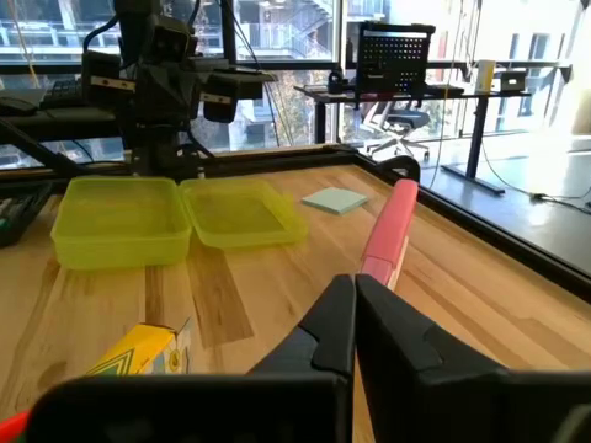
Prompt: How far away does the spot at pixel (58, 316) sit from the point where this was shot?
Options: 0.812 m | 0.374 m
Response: 0.374 m

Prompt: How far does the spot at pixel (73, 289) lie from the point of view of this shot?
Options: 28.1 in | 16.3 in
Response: 16.3 in

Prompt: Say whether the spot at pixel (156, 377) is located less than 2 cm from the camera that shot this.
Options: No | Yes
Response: No

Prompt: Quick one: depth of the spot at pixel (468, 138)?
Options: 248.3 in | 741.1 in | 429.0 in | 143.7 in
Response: 143.7 in

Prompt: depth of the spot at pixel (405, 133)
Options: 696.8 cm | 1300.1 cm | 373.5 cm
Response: 373.5 cm

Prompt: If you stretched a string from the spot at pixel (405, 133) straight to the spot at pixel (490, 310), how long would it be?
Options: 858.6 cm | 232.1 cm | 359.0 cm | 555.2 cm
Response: 359.0 cm

